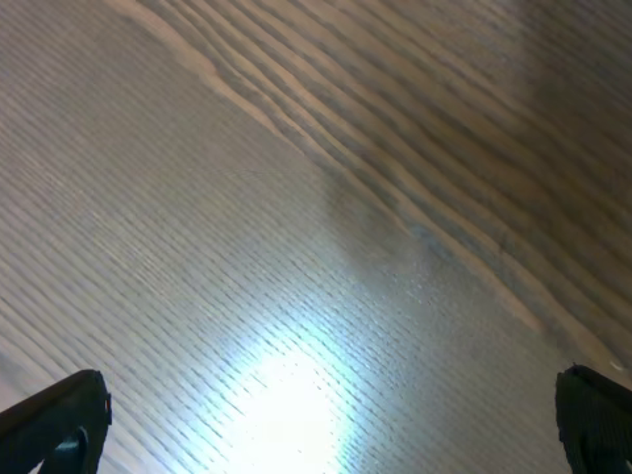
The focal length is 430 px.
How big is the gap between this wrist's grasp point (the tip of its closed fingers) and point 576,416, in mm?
46

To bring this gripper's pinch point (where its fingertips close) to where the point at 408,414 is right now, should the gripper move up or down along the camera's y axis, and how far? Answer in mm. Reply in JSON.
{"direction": "down", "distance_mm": 52}

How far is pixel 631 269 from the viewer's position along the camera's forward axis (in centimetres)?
18.4

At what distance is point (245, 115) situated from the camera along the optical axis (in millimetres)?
216

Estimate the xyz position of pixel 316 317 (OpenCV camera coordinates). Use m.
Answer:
(0.001, 0.040, 0.212)

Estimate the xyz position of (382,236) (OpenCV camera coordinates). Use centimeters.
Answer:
(3.2, 0.0, 20.5)

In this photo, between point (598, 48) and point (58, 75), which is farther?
point (58, 75)

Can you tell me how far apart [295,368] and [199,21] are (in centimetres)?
18.0

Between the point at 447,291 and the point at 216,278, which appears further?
the point at 216,278

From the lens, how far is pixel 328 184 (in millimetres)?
209

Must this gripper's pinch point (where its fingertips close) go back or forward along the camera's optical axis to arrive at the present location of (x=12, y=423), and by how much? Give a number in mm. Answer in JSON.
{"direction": "back", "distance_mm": 23}

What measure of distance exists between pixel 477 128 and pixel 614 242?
82mm

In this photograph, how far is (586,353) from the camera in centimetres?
18.8

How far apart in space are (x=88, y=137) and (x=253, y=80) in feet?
0.305

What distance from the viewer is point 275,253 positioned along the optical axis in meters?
0.215

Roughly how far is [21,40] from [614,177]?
1.007ft

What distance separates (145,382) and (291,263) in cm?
10.0

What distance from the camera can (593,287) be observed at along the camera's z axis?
187 mm

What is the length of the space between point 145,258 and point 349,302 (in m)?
0.108

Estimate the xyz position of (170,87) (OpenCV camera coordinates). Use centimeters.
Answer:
(-7.3, -7.6, 22.3)

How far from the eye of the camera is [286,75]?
212 millimetres

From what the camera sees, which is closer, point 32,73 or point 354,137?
point 354,137

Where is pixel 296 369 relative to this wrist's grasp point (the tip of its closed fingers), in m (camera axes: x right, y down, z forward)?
(-0.016, 0.032, 0.119)

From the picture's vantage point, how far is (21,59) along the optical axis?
23.8 cm

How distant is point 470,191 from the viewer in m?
0.196
